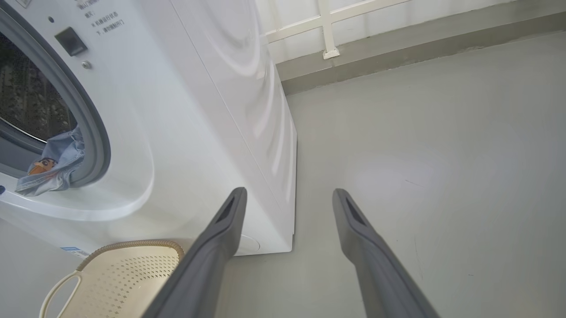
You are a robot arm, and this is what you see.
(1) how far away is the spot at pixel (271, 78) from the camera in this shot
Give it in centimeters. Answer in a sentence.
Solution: Measured from the camera, the spot at pixel (271, 78) is 47.9 cm away.
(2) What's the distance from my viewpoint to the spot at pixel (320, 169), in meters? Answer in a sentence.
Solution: From the viewpoint of this photo, the spot at pixel (320, 169) is 0.562 m away.
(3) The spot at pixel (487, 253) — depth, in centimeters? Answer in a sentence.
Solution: In this image, the depth of the spot at pixel (487, 253) is roughly 31.6 cm.
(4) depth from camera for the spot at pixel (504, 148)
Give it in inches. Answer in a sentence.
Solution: The distance from the camera to the spot at pixel (504, 148) is 17.0 in.
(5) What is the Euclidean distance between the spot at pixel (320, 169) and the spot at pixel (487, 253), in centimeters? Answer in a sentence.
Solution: A string stretched from the spot at pixel (320, 169) to the spot at pixel (487, 253) would measure 34.5 cm.
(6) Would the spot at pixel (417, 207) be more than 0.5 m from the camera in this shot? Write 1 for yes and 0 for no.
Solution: 0
